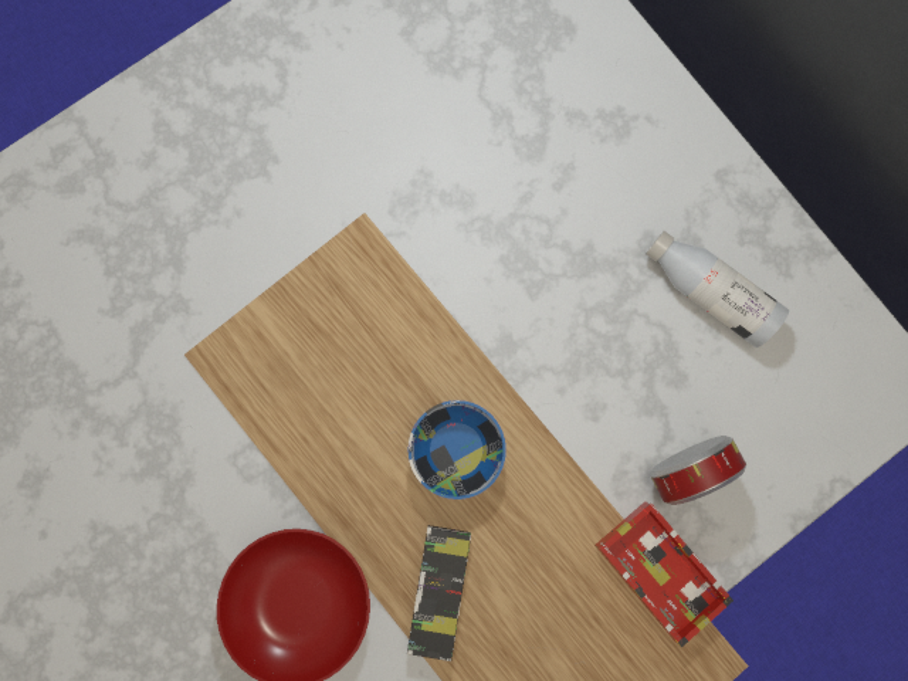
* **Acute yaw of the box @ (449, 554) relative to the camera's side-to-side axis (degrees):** 81
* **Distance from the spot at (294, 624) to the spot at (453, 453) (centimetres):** 23
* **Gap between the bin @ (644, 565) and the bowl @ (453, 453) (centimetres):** 12
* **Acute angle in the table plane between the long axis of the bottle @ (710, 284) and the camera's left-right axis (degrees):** 38
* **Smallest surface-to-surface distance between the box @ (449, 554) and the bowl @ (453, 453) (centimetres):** 3
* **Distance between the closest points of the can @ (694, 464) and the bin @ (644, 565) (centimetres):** 1
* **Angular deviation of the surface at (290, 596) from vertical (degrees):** 90
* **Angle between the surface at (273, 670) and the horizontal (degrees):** 51
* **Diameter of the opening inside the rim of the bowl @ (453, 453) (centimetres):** 9
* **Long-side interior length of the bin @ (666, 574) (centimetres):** 11
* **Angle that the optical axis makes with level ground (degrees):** 81
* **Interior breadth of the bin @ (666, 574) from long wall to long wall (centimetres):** 6
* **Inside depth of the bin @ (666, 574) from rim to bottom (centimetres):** 2
